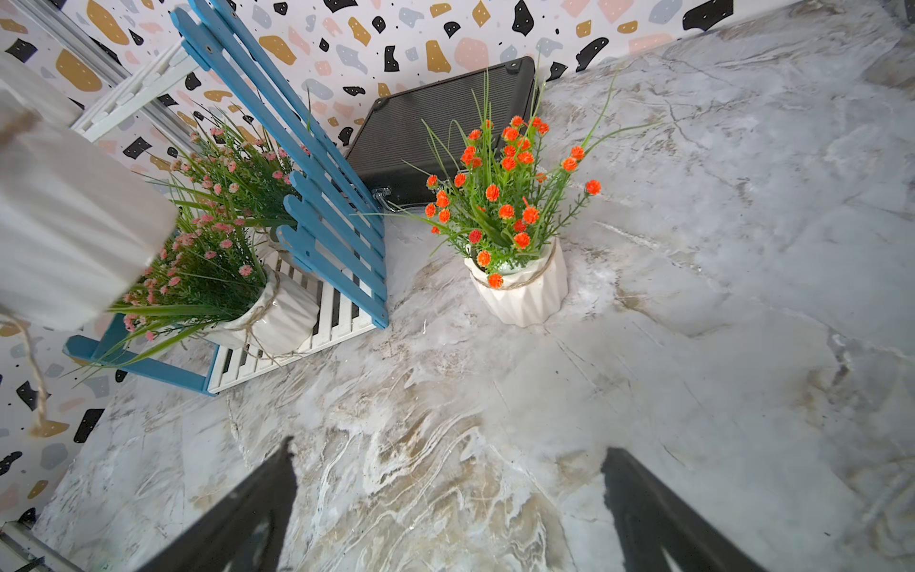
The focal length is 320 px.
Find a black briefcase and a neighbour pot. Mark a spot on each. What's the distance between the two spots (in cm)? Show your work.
Black briefcase: pixel (392, 139), depth ≈ 50.0 cm
Neighbour pot: pixel (532, 292), depth ≈ 28.2 cm
Offset across the image ≈ 27.1 cm
Depth offset = 50.0 - 28.2 = 21.8 cm
Distance = sqrt(offset across the image^2 + depth offset^2) = sqrt(27.1^2 + 21.8^2) = 34.8 cm
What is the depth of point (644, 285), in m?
0.301
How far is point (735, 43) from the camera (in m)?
0.401
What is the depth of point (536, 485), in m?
0.257
